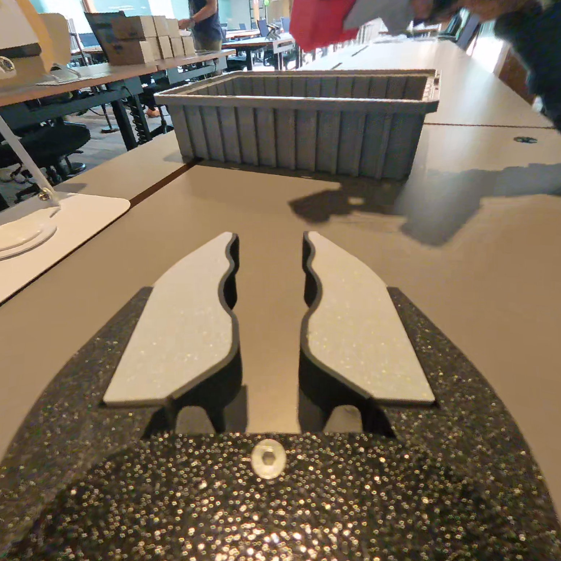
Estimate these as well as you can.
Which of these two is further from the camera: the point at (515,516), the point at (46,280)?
The point at (46,280).
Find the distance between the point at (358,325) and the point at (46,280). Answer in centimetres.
Approximately 31.2 centimeters.
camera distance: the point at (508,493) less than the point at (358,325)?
Yes.
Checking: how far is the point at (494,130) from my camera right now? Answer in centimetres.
Approximately 54.6 centimeters.
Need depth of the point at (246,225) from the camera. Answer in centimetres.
Approximately 33.5 centimeters.
